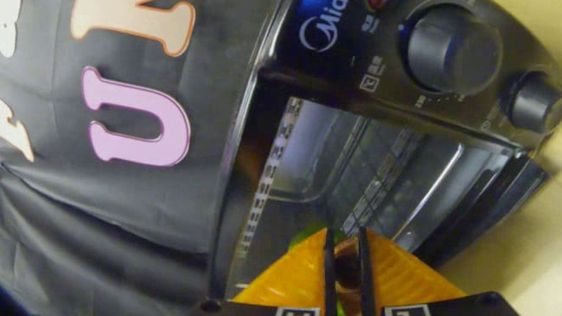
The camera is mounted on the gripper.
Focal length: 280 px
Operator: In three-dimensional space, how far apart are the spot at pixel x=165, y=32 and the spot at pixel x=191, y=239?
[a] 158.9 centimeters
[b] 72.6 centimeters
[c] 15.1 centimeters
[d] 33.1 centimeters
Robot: b
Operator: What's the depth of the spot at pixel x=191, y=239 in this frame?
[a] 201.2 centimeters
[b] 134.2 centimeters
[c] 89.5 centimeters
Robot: c
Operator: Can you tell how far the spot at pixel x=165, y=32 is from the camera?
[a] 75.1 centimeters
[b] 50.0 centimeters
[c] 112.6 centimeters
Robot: b
